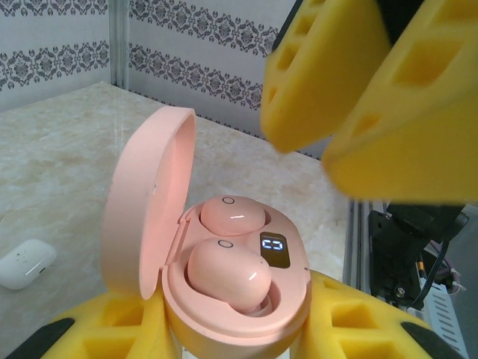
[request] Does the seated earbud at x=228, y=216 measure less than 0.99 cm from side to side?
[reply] No
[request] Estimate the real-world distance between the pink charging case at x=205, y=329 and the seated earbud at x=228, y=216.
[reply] 4 cm
